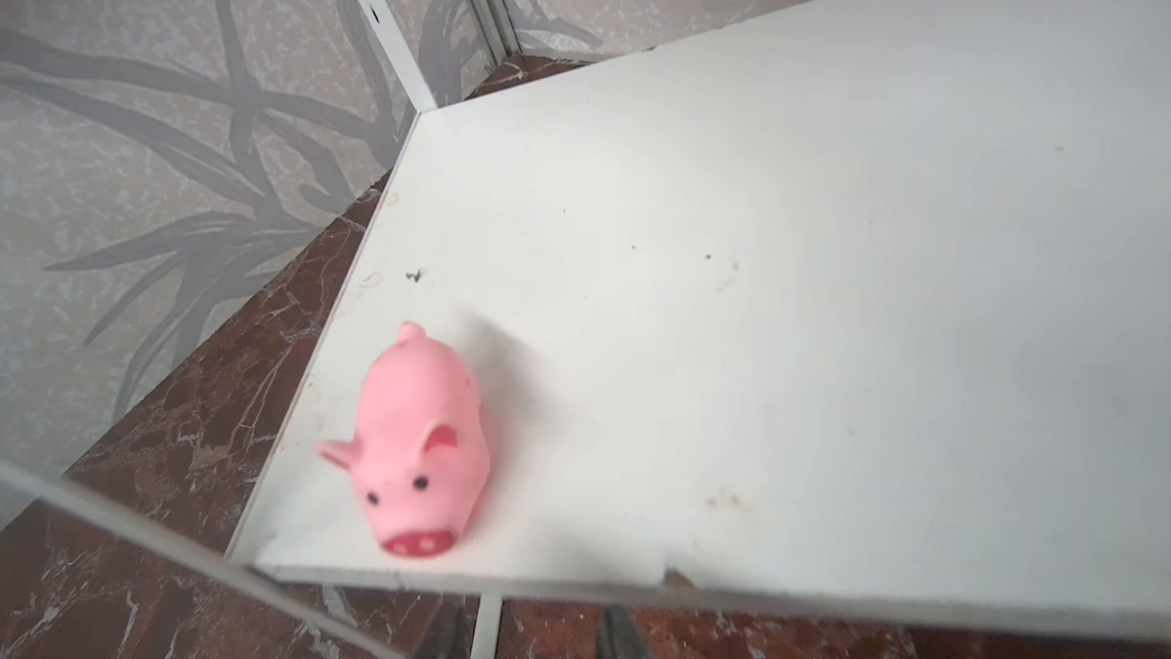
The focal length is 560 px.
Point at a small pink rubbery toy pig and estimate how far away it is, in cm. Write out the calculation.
Position in the image: (413, 460)
Edges: (358, 408), (481, 491)
Span in pixels = √((481 - 358)² + (491 - 408)²) = 148 px
Real span ≈ 3.3 cm
Depth = focal length × real span / span in pixels = 560 × 3.3 / 148 = 12.5 cm
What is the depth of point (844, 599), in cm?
9.6
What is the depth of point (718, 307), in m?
0.141
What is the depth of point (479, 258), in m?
0.187
